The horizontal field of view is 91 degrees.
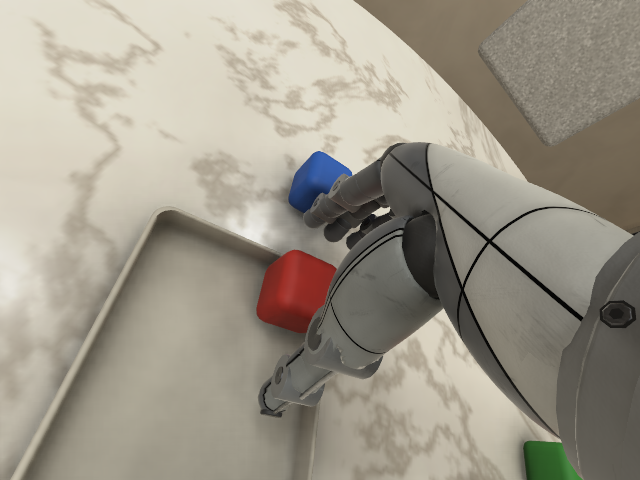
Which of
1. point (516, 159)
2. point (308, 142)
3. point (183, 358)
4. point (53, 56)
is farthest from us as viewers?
point (516, 159)

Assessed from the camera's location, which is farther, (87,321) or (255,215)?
(255,215)

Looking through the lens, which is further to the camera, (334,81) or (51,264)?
(334,81)

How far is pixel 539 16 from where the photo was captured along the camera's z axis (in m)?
0.994

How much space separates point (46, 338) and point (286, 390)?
0.361 ft

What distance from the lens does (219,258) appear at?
198mm

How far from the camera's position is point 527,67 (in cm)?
106.6

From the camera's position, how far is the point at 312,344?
4.42 inches

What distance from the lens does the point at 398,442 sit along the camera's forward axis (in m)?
0.221

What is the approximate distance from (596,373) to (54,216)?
0.693 ft

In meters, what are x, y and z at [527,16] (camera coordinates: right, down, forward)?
(0.670, -0.722, 1.010)

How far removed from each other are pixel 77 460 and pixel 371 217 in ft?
0.636

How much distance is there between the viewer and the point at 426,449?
0.233 metres

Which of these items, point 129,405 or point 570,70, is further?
point 570,70

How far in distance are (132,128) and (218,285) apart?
117mm

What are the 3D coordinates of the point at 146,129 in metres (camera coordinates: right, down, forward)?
(-0.116, -0.074, 0.208)

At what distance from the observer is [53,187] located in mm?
164

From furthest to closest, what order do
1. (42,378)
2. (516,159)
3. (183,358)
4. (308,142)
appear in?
(516,159)
(308,142)
(183,358)
(42,378)

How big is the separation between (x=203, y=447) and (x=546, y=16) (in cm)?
139.1

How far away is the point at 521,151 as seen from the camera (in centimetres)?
263.8

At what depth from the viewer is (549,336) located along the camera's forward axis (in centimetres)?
5.2

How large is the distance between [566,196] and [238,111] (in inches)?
136.14

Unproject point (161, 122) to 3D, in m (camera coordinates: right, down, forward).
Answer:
(-0.110, -0.082, 0.217)
